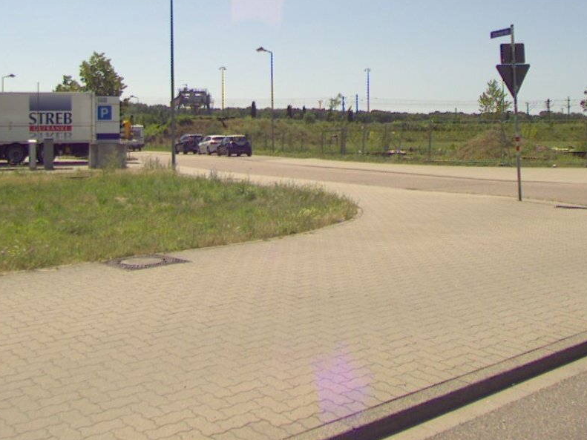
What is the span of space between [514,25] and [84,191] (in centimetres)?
1068

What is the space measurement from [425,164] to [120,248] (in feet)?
88.6

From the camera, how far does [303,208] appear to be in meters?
12.8

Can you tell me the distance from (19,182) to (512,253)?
634 inches

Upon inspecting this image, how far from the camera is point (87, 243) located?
8.47m

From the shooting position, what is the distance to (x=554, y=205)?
605 inches

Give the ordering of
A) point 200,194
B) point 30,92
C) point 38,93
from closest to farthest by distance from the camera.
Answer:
point 200,194
point 38,93
point 30,92

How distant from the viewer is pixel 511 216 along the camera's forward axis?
1300 centimetres

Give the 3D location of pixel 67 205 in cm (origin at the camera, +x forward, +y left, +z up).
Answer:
(1415, 441, 28)

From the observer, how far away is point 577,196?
17.3m

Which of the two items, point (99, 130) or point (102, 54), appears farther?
point (102, 54)

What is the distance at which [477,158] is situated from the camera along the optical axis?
34530mm

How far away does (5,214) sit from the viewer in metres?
12.8

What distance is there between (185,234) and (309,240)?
158cm

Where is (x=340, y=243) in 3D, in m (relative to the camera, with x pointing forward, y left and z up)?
(9.09, -0.56, -0.27)

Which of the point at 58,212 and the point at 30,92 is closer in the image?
the point at 58,212

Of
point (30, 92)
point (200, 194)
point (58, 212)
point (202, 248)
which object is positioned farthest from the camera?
point (30, 92)

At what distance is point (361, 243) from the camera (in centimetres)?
929

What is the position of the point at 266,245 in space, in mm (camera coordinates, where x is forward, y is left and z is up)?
(8916, 331, -279)

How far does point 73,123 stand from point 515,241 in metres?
27.8

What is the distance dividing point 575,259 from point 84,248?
5496 mm

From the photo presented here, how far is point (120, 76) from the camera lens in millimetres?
41337

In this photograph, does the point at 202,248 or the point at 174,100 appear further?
the point at 174,100
